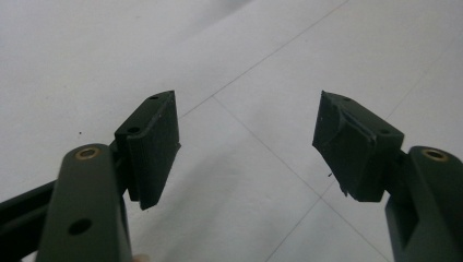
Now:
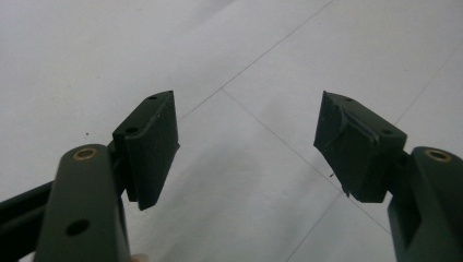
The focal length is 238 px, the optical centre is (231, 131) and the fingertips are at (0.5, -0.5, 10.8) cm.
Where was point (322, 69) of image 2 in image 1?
[308, 82]
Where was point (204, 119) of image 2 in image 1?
[195, 124]
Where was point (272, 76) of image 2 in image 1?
[260, 87]
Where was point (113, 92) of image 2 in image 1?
[107, 94]
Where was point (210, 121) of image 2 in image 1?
[200, 126]
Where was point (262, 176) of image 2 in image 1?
[247, 179]
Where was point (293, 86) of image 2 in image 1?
[279, 97]
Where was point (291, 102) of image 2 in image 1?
[277, 111]
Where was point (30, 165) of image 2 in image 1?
[20, 161]
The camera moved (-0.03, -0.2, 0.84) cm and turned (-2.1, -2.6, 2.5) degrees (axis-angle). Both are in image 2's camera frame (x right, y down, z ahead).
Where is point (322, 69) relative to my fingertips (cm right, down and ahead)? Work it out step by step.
Match in image 1: (308, 82)
Lens distortion: small
With the camera's turn undone = (308, 82) rotated by (2.1, 2.6, -2.5) degrees = (318, 68)
Disparity in x = 318 − 322 = -4 px, too small to triangulate
Depth by eye ≈ 15.9 cm
Right of the camera = (x − centre x) × depth ÷ focal length = (322 − 231) × 15.9 ÷ 238 = 6.1 cm
Down from the camera = (y − centre y) × depth ÷ focal length = (69 − 131) × 15.9 ÷ 238 = -4.1 cm
Offset = (right, down, depth) − fingertips = (6.1, -4.1, 15.9) − (0.5, -0.5, 10.8) = (5.6, -3.6, 5.1) cm
Is that point where the fingertips would close? no
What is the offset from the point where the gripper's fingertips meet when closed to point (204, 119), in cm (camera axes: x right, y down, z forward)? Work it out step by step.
Match in image 1: (195, 124)
Lens distortion: small
With the camera's turn undone = (195, 124) rotated by (2.1, 2.6, -2.5) degrees = (205, 117)
Disparity in y = 117 − 119 = -2 px, too small to triangulate
Depth by eye ≈ 14.5 cm
Right of the camera = (x − centre x) × depth ÷ focal length = (204 − 231) × 14.5 ÷ 238 = -1.6 cm
Down from the camera = (y − centre y) × depth ÷ focal length = (119 − 131) × 14.5 ÷ 238 = -0.7 cm
Offset = (right, down, depth) − fingertips = (-1.6, -0.7, 14.5) − (0.5, -0.5, 10.8) = (-2.1, -0.2, 3.7) cm
Is that point where the fingertips would close? no
